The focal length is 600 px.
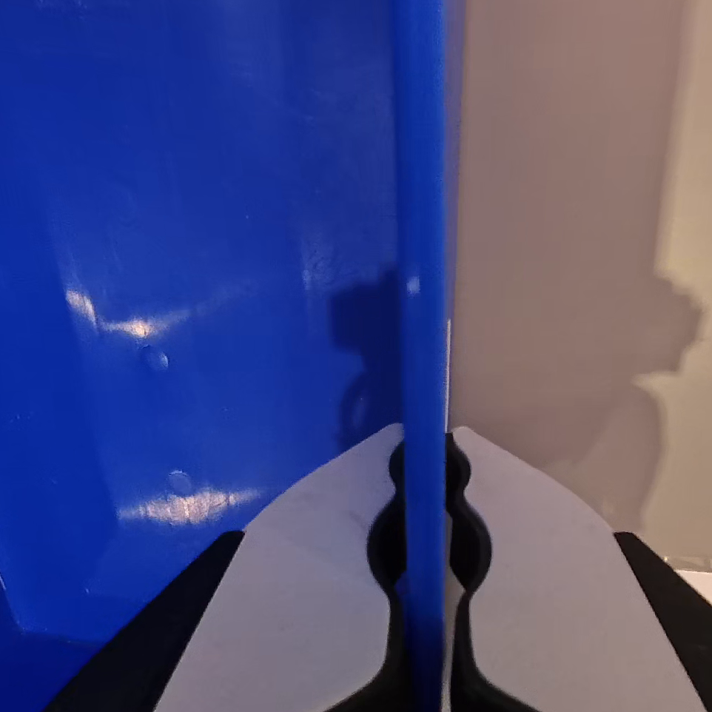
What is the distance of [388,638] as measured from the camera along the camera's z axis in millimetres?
72

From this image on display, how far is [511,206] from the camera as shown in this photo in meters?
0.15

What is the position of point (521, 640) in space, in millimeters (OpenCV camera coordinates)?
(21, 37, 70)

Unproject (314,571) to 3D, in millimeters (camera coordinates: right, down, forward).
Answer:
(-6, 32, 86)

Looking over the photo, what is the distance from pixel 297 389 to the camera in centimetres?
18.4

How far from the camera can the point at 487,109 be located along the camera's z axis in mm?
149

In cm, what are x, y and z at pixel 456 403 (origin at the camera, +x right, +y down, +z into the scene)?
(3.0, 1.5, 17.3)

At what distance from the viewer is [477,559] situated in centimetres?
9.0

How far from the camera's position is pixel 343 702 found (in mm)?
64

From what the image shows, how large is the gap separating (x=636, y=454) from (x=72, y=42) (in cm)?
18.1

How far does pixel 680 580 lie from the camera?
7.7 centimetres

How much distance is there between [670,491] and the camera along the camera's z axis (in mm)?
159

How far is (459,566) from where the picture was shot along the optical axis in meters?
0.10
